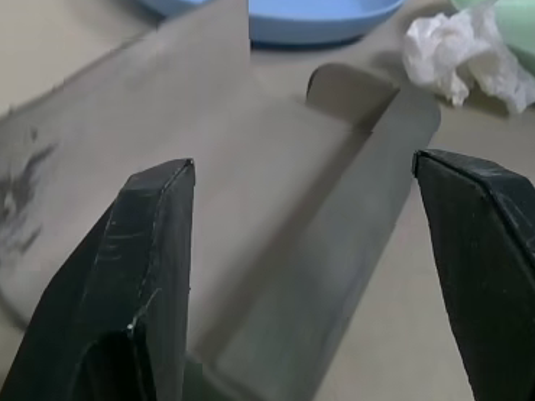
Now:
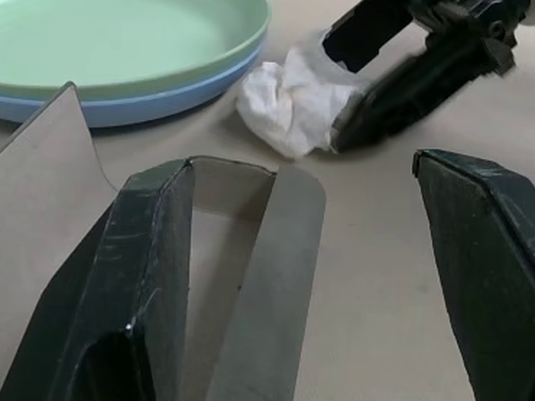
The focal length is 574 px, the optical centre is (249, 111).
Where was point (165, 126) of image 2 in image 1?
[301, 56]
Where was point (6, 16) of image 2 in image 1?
out of view
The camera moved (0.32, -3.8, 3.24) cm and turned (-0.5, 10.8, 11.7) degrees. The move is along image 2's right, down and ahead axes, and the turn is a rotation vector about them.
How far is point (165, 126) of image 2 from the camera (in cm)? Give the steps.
Same point in image 1: (301, 56)
Lens distortion: small
Corrected for the turn = (301, 56) rotated by (0.5, -10.8, -11.7) degrees = (180, 52)
Parallax in y = 52 − 126 = -74 px
Pixels from centre = 52 − 111 = -59 px
Depth = (focal length × move down − pixels from centre × move ahead) / parallax = (574 × (-3.8) − (-59) × 3.24) / (-74) = (-2181.2 − (-191.16)) / (-74) = -1990.04 / (-74) = 26.9 cm
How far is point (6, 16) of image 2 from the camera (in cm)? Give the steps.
Same point in image 1: out of view, so can't triangulate
Depth by eye ≈ 35.2 cm
